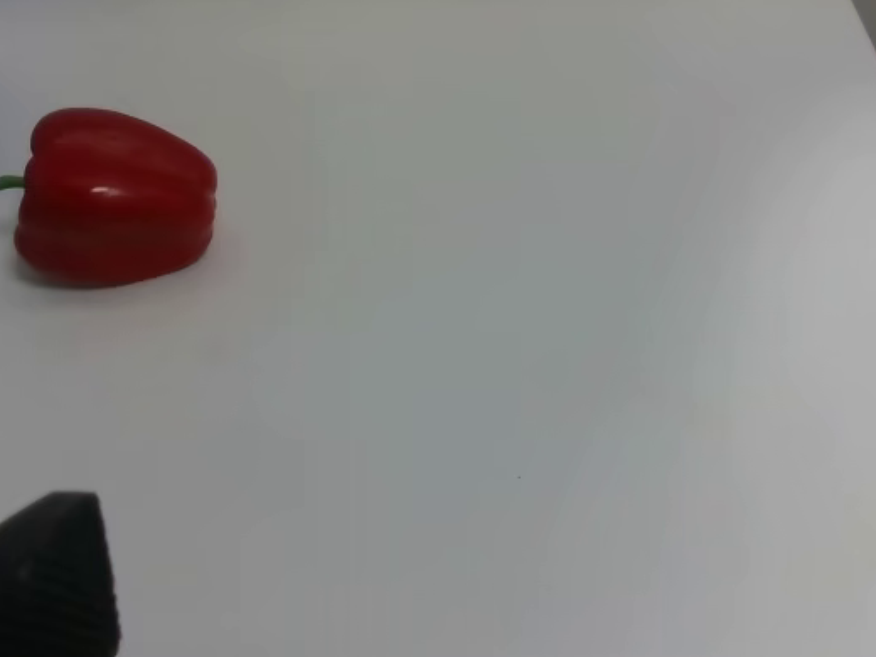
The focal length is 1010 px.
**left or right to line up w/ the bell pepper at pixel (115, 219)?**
left

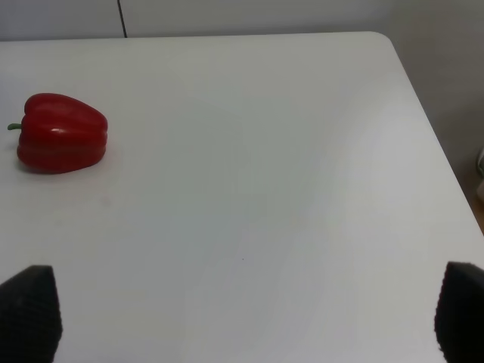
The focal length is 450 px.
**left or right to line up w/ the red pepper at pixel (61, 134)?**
left

